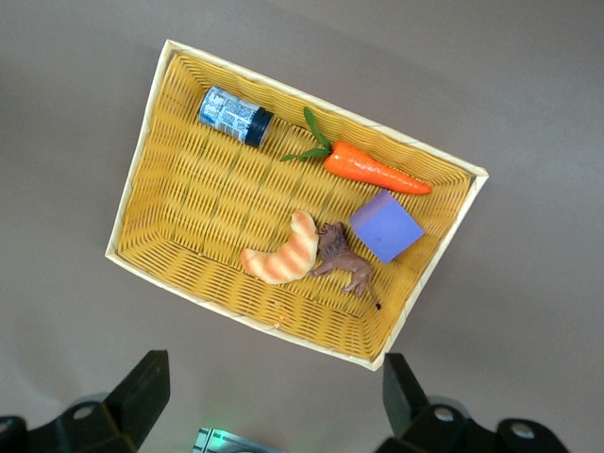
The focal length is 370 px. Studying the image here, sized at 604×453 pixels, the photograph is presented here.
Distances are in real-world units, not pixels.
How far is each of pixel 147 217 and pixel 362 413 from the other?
0.45 meters

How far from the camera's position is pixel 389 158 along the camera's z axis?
0.45 metres

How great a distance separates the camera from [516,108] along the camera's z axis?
451 millimetres

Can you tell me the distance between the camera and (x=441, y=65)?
443 mm

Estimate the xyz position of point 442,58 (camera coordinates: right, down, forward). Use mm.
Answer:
(167, -207, 441)

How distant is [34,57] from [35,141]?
0.11 metres

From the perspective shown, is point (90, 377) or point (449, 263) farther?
point (90, 377)

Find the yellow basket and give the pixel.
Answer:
(282, 327)

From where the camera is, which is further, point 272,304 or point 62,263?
point 62,263

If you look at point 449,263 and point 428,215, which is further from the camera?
point 449,263

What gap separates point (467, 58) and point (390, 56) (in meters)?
0.09

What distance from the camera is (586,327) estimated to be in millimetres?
520

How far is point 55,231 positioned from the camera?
529 mm

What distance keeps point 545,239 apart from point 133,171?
1.766ft

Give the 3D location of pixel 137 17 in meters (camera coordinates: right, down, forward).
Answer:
(-0.207, -0.261, 0.448)

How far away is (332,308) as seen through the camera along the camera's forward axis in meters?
0.53

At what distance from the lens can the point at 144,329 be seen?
56.4 centimetres

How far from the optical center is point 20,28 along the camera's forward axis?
45.8 cm
